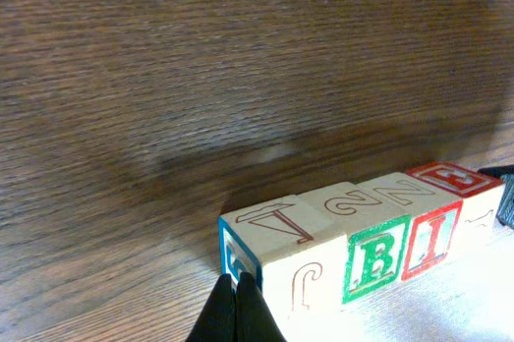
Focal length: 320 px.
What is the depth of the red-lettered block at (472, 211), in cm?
14.0
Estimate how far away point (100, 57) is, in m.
0.079
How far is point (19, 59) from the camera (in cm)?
7.2
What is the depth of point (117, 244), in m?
0.098
